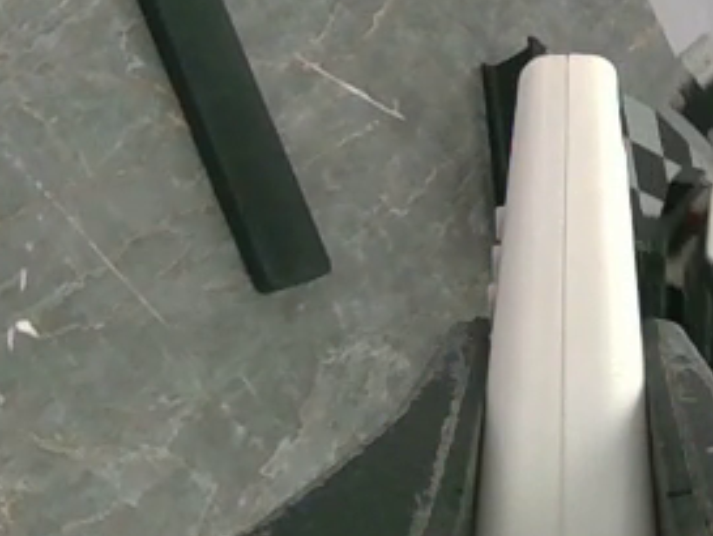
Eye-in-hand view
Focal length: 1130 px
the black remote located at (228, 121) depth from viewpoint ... 49.6 cm
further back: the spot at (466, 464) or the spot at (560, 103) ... The spot at (560, 103)
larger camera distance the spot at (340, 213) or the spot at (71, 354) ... The spot at (340, 213)
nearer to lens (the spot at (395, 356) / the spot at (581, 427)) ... The spot at (581, 427)
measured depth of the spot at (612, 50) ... 77.3 cm
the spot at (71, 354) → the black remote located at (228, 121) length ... 12.5 cm
